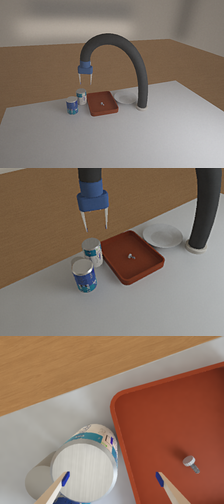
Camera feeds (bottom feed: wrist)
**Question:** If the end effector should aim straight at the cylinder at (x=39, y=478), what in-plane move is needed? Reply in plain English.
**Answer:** Move the gripper 99 mm left and 48 mm down.

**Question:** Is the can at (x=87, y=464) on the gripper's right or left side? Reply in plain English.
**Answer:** Left, as far as I can tell.

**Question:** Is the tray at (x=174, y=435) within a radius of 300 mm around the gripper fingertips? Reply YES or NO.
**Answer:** YES

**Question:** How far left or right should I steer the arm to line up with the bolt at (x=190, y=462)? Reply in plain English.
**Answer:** It's 122 mm right.

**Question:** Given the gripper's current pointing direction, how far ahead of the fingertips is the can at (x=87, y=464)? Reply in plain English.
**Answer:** 41 mm more.

